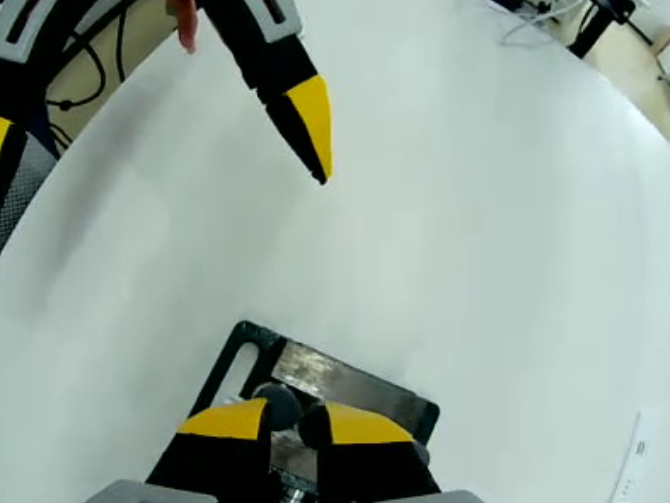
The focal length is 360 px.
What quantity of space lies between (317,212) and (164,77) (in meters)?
0.173

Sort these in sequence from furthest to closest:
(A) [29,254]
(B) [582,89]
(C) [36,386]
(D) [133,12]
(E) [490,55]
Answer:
(D) [133,12] > (B) [582,89] > (E) [490,55] > (A) [29,254] > (C) [36,386]

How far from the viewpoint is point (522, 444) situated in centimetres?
21.5

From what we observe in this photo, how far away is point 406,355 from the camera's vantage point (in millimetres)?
220

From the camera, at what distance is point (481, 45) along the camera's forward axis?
345 millimetres

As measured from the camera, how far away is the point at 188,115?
0.242 m

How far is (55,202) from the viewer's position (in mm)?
201

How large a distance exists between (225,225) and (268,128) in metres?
0.082

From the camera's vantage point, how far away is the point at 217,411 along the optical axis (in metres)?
0.091

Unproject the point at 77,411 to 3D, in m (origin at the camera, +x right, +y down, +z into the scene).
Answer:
(-0.154, 0.104, 0.166)

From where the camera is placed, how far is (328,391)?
162 millimetres

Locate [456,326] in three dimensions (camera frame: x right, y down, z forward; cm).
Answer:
(8.3, 5.1, 23.2)

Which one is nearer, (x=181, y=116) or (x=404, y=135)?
(x=181, y=116)

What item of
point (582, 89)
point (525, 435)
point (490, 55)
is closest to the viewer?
point (525, 435)

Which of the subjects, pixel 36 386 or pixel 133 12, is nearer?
pixel 36 386

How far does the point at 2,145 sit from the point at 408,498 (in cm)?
15.4

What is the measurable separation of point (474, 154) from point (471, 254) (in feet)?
0.299

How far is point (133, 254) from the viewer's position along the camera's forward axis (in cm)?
20.3

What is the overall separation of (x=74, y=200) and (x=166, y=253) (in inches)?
3.37

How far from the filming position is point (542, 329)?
9.68 inches

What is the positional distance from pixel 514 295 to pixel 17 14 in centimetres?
32.5

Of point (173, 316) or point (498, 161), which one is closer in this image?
point (173, 316)

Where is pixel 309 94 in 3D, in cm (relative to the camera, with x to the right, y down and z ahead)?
(-1.0, -6.9, 14.9)
